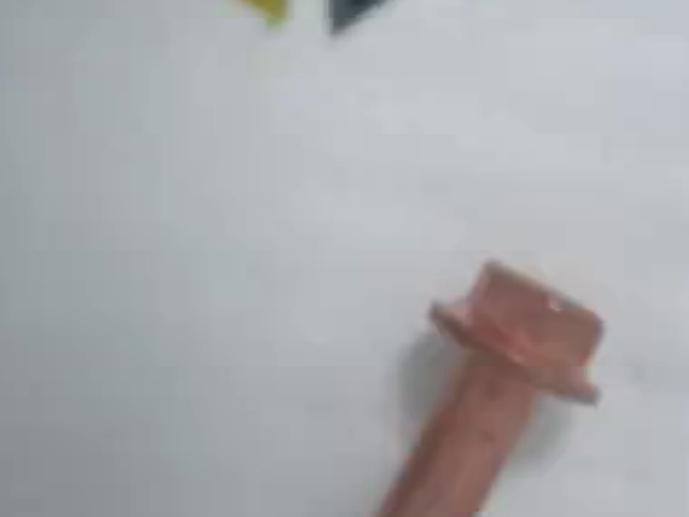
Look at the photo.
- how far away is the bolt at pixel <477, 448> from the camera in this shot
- It's roughly 0.187 metres from the lens.
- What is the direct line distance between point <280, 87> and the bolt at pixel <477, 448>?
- Straight line: 0.105 metres.
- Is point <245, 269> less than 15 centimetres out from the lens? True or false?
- false
